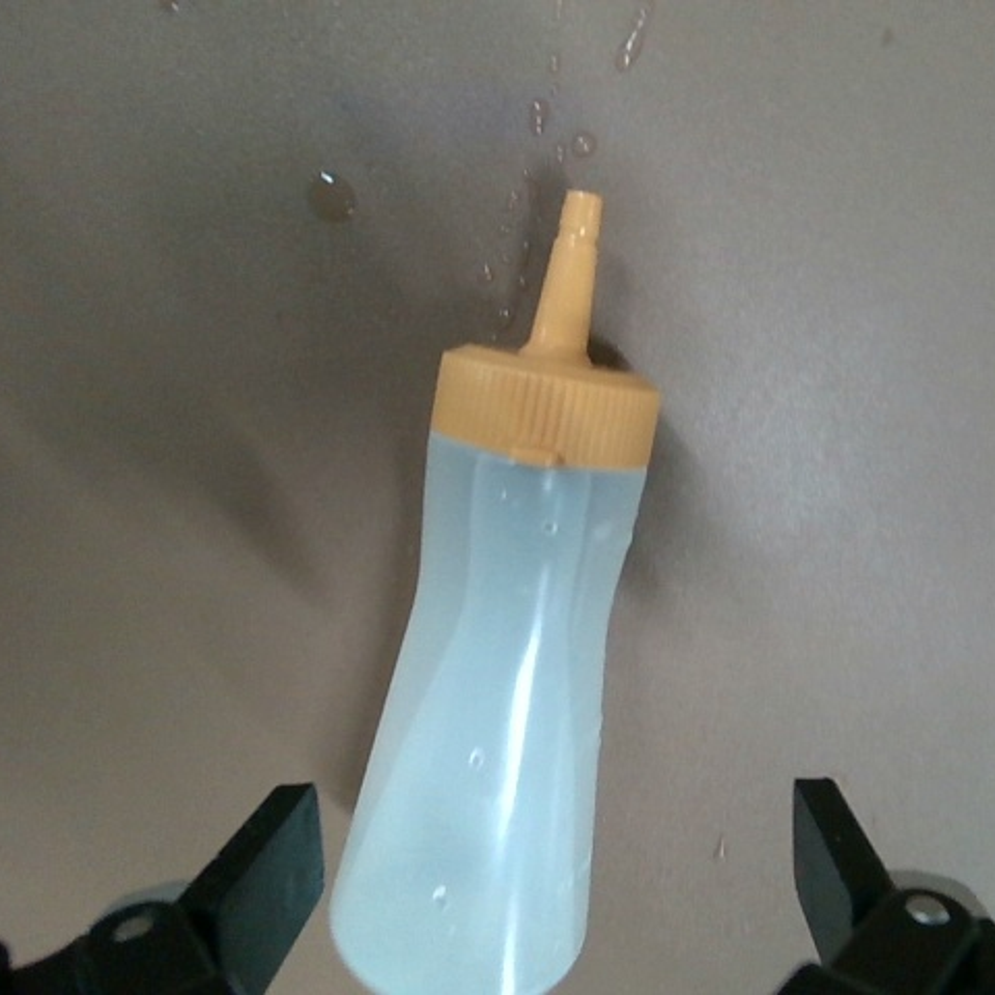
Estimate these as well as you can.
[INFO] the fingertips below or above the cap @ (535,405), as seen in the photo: below
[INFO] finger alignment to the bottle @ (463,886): left: 2 centimetres; down: 3 centimetres
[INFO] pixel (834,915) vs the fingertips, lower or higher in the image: lower
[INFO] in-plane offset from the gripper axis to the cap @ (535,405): left: 1 centimetre; up: 8 centimetres
